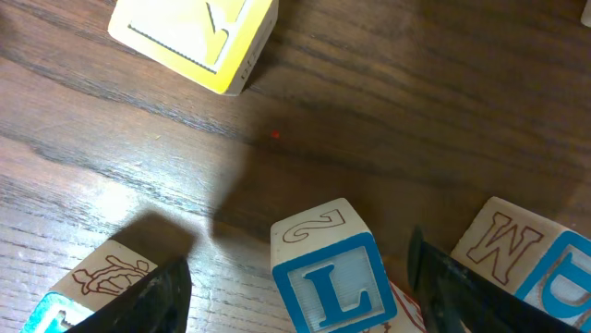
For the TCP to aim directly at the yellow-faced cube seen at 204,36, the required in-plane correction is 0.02 meters to the left and 0.07 meters up.
